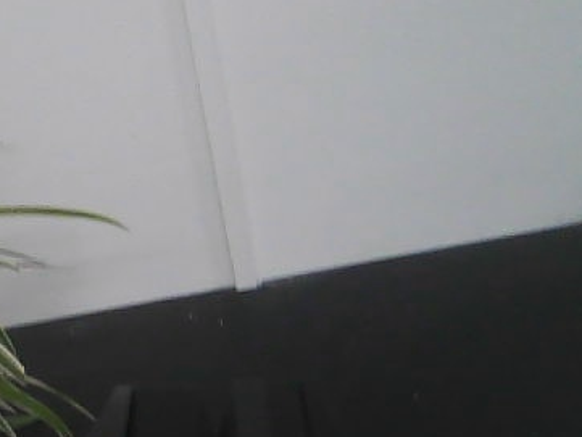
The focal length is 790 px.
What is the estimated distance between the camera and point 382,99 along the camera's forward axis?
0.86 metres

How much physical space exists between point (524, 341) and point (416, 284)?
15.0 centimetres

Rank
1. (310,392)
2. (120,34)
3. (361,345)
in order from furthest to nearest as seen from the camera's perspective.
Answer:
(120,34)
(361,345)
(310,392)

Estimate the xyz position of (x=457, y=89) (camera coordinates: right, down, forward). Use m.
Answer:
(0.174, -0.135, 0.867)

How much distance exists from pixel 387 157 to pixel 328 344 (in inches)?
9.36

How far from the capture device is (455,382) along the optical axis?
0.67m

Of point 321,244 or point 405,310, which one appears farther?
point 321,244

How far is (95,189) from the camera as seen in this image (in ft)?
2.74

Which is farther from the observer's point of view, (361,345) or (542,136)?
(542,136)

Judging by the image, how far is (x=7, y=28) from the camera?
76.7 cm

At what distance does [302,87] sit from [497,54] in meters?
0.20

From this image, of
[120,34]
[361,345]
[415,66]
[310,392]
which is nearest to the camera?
[310,392]

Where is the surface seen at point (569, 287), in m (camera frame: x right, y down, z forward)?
(0.266, 0.067, 0.797)

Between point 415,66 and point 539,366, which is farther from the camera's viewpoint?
point 415,66

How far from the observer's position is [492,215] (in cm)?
92.5

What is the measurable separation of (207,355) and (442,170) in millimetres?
338

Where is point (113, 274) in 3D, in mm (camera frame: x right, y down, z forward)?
(-196, 63, 869)

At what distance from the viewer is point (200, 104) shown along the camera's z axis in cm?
82.5

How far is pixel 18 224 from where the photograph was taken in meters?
0.83

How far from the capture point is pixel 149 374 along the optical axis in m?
0.73

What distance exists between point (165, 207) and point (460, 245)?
0.33 m

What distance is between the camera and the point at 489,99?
0.88m

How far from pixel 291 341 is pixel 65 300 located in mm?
276
